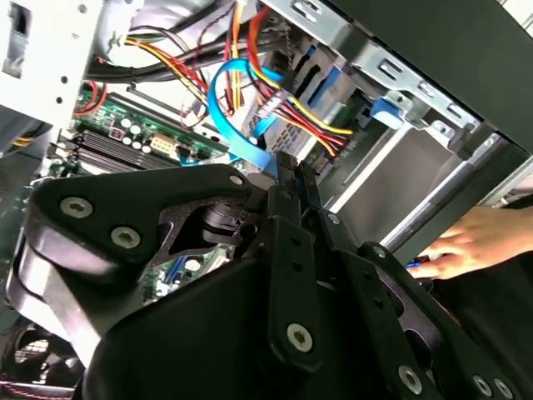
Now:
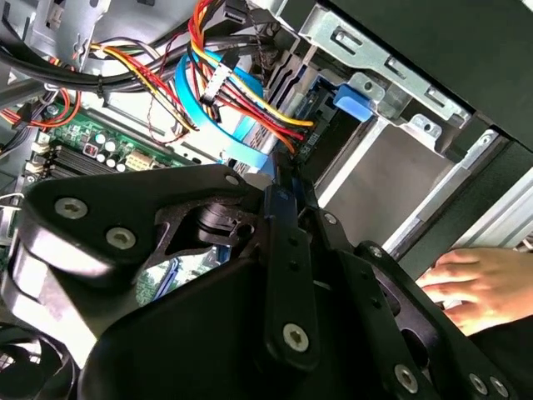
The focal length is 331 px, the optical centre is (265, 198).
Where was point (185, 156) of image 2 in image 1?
[204, 135]
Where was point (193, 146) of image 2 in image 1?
[212, 125]
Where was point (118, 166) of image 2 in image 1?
[144, 147]
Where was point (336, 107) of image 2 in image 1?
[371, 117]
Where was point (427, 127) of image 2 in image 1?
[443, 130]
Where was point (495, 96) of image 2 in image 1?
[503, 110]
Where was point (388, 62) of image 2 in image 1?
[420, 85]
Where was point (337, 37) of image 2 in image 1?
[382, 66]
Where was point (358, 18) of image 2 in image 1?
[402, 54]
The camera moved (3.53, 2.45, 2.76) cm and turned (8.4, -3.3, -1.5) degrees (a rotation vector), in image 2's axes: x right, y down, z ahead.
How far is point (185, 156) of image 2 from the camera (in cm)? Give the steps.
Same point in image 1: (204, 135)
Lens distortion: small
With the camera's turn undone = (204, 135) rotated by (-8.4, 3.3, 1.5) degrees = (225, 183)
Disparity in x = 225 − 185 = 40 px
Pixels from centre = 225 − 265 = -40 px
Depth = (focal length × move right − pixels from centre × move ahead) / disparity = (331 × 3.53 − (-40) × 2.76) / 40 = (1168.43 − (-110.4)) / 40 = 1278.83 / 40 = 32.0 cm
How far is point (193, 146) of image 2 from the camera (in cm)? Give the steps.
Same point in image 1: (212, 125)
Lens distortion: small
With the camera's turn undone = (212, 125) rotated by (-8.4, 3.3, 1.5) degrees = (234, 174)
Disparity in x = 234 − 193 = 41 px
Pixels from centre = 234 − 265 = -31 px
Depth = (focal length × move right − pixels from centre × move ahead) / disparity = (331 × 3.53 − (-31) × 2.76) / 41 = (1168.43 − (-85.56)) / 41 = 1253.99 / 41 = 30.6 cm
